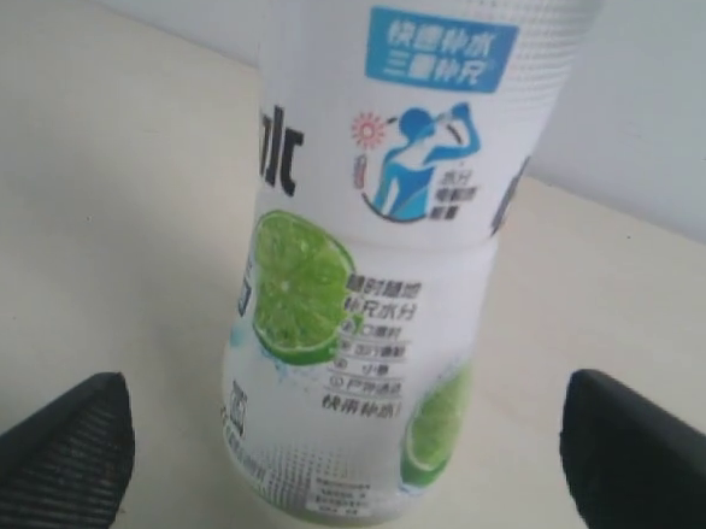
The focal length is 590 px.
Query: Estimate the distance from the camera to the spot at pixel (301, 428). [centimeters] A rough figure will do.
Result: 14 cm.
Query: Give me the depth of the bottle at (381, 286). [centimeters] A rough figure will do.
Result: 12 cm.
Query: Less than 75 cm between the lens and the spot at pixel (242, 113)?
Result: Yes.
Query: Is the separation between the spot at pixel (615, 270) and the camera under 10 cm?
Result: No.
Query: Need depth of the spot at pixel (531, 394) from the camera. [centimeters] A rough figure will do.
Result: 23 cm.
